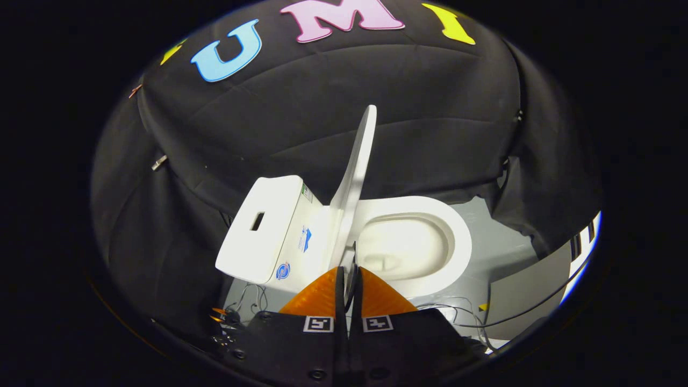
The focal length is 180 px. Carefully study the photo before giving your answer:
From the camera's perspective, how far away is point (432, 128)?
591mm

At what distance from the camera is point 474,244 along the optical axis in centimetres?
76.9

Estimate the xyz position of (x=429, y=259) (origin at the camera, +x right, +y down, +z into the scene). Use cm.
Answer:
(28.2, 23.1, 53.2)

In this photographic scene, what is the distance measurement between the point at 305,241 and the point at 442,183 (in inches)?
29.96

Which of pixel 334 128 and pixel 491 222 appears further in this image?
pixel 491 222

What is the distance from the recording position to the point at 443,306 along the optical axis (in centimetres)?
60.3

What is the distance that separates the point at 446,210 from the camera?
509 millimetres

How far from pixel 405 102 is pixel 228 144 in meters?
0.760

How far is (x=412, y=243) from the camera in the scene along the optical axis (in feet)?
1.921

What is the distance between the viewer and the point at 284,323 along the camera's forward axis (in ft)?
0.199

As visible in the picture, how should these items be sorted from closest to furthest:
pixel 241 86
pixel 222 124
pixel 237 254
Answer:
pixel 237 254 < pixel 241 86 < pixel 222 124

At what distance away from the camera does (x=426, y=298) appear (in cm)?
65.9

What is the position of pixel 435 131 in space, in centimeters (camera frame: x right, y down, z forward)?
(35.4, -32.3, 60.0)

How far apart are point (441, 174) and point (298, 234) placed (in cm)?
73.3

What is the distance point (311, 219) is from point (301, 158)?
334 millimetres

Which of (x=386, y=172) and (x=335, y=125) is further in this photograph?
(x=386, y=172)

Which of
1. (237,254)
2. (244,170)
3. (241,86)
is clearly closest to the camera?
(237,254)

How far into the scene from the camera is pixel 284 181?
0.547 m

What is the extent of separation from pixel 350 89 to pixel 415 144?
363 mm

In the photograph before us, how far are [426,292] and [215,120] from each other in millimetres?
1025

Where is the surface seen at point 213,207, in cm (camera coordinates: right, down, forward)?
(-77.7, 4.2, 80.4)

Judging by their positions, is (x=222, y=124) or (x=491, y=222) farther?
(x=491, y=222)

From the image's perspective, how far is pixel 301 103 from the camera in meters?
0.519
